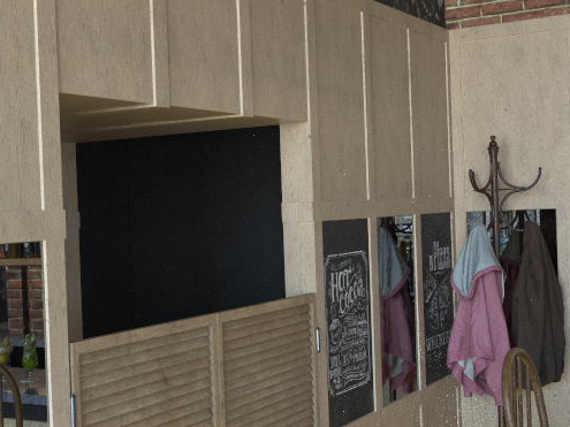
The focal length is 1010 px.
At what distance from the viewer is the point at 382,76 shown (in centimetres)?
429

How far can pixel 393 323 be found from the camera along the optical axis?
4316 mm

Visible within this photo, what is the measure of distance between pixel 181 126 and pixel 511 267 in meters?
2.08

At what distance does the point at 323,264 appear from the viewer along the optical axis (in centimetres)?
370

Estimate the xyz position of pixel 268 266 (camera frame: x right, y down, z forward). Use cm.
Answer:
(-8, 25, 487)

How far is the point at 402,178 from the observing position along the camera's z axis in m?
4.46

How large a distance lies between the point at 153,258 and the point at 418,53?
1646 millimetres

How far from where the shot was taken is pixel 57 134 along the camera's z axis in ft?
7.79

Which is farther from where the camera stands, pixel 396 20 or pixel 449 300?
pixel 449 300

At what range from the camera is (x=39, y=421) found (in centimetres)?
230

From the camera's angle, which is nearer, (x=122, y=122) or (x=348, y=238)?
(x=122, y=122)

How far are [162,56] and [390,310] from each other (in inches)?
74.2

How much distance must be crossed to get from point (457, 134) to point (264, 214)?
101cm

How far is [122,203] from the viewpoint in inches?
204

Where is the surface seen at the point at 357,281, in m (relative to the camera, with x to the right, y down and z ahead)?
(0.28, 0.26, 3.99)

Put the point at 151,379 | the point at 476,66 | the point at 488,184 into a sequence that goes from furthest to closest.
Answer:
the point at 476,66 → the point at 488,184 → the point at 151,379

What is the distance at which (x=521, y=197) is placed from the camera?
194 inches

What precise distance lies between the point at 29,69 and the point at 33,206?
1.05 ft

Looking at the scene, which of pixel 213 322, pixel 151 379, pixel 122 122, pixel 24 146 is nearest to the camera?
pixel 24 146

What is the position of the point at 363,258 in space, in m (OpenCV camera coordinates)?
(0.30, 0.18, 4.05)

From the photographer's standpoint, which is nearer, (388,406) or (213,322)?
(213,322)

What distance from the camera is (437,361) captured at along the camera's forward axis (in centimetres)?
479

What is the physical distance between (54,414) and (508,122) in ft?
10.4
